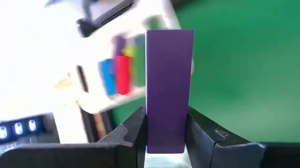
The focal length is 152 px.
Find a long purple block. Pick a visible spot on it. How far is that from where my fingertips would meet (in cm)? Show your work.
Where the fingertips would meet: pixel (165, 112), depth ≈ 11.0 cm
Long purple block: pixel (170, 80), depth ≈ 8.6 cm
Ahead = object depth − fingertip depth = 8.6 − 11.0 = -2.4 cm
Right of the fingertips ≈ 0.0 cm
Down from the fingertips ≈ -2.2 cm
Total distance = √(ahead² + right² + down²) = √((-2.4)² + 0.0² + (-2.2)²) = 3.3 cm
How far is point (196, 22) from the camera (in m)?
0.270
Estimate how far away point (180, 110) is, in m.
0.090
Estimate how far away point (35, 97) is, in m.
0.456
